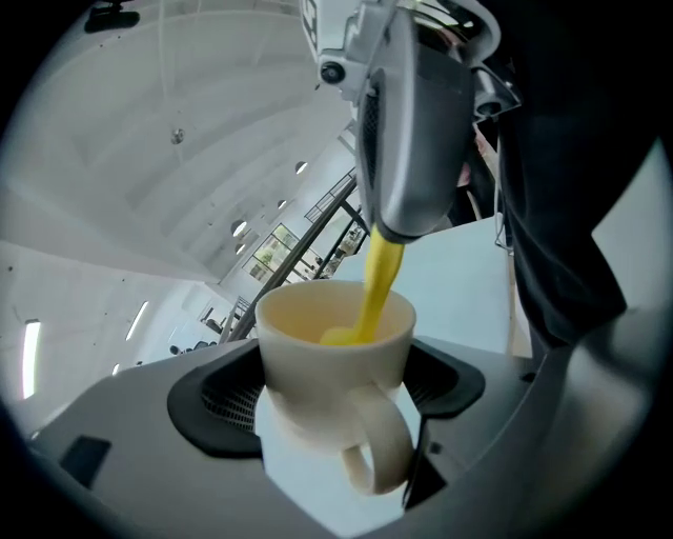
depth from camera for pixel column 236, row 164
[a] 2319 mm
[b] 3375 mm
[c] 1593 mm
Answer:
b
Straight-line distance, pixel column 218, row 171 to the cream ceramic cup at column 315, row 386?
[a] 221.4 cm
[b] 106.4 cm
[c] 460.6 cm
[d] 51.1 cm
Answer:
c
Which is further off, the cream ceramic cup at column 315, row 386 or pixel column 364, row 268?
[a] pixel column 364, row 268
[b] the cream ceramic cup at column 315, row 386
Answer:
a
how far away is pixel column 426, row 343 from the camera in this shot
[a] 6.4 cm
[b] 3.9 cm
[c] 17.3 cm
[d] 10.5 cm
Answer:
a
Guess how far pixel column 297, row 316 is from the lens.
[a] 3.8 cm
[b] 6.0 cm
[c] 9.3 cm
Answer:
c
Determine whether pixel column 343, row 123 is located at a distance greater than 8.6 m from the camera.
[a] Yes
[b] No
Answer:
b
